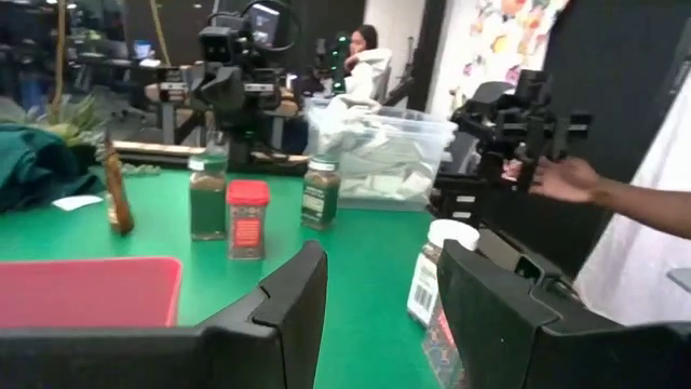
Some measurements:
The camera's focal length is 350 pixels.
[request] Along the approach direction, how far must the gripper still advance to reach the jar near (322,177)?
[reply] Approximately 41.9 centimetres.
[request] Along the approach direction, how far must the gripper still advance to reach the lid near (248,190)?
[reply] Approximately 36.1 centimetres.
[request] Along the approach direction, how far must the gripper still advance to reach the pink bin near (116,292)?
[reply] Approximately 14.7 centimetres.
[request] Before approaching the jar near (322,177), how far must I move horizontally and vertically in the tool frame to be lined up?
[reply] Left by 5.1 centimetres, down by 9.8 centimetres.
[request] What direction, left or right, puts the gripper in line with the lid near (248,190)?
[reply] Left.
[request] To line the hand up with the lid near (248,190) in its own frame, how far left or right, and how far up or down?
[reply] Left by 14.9 centimetres, down by 10.0 centimetres.
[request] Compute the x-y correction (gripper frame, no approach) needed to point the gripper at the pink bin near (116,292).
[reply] Left by 20.4 centimetres, down by 11.6 centimetres.
